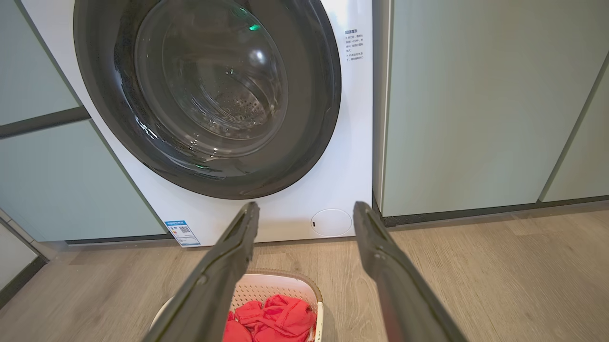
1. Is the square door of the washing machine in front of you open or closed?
The washing machine's door is round, not square, and it looks closed.
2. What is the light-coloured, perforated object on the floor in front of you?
A laundry basket
3. What is the distance between the camera and the basket at (280, 282) in mm? A rough figure will do.
492
4. Now find how far pixel (395, 52) is from pixel (479, 288). Answer in mm. A rough figure will do.
560
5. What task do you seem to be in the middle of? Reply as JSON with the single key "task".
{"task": "doing laundry"}
6. How far apart are pixel (339, 299) and the basket at (280, 282) in real space, point to point in mm? A rough figure will do.
173
7. How much farther into the scene does pixel (479, 288) lie than pixel (476, 71) in mm? A rough figure will do.
87
